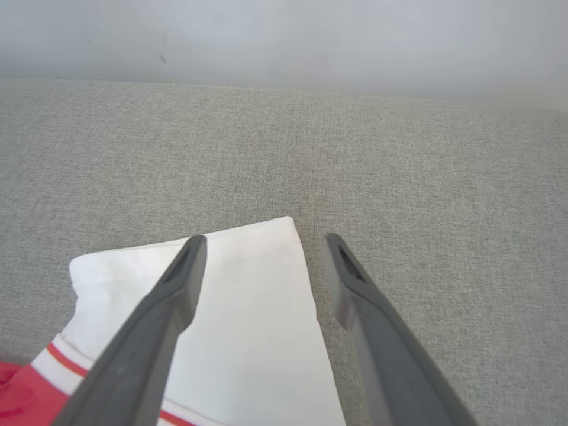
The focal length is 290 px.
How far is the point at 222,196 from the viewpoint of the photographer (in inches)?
7.11

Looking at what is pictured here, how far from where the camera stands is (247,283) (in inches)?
6.16

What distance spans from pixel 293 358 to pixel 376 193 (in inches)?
4.34

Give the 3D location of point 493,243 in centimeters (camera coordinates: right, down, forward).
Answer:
(12.4, 1.8, 17.2)

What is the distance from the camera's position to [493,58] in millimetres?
314

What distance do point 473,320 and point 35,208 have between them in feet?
0.882

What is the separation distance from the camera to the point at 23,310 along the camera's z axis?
14.8cm

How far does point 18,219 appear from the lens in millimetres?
172

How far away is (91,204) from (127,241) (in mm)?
38

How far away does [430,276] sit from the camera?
0.161 meters

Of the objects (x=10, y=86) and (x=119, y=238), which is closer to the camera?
(x=119, y=238)

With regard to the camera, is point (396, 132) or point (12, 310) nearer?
point (12, 310)

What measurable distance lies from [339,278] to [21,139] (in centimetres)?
25.0

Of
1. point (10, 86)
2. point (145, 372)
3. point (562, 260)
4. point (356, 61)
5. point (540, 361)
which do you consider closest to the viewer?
point (145, 372)

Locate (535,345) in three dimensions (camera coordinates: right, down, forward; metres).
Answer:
(0.135, 0.071, 0.148)

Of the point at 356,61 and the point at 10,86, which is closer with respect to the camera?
the point at 10,86

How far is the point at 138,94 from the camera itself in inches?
8.96

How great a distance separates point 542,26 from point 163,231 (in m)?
0.384

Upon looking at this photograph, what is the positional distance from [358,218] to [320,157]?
4.9 centimetres

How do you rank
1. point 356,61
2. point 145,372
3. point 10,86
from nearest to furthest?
point 145,372 → point 10,86 → point 356,61

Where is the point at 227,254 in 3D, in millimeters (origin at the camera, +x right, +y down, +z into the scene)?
(-32, 24, 163)

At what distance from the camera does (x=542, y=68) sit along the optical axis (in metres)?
0.314

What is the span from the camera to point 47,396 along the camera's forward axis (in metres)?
0.125
